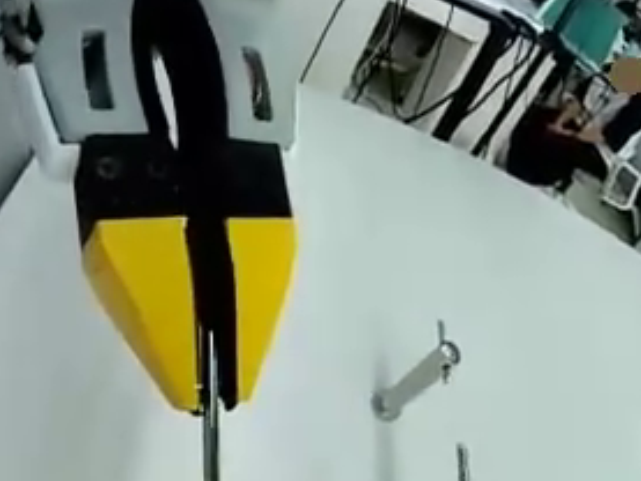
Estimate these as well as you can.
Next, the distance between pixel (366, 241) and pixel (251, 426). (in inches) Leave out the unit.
7.1
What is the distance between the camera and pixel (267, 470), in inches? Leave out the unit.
8.4
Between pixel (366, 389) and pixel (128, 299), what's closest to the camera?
pixel (128, 299)
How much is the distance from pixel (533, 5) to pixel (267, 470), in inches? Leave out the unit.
23.0
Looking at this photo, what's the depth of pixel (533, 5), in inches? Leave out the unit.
20.5
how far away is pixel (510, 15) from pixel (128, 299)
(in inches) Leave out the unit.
22.3
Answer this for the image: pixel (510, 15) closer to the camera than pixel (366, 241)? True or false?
False
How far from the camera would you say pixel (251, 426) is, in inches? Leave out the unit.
8.9
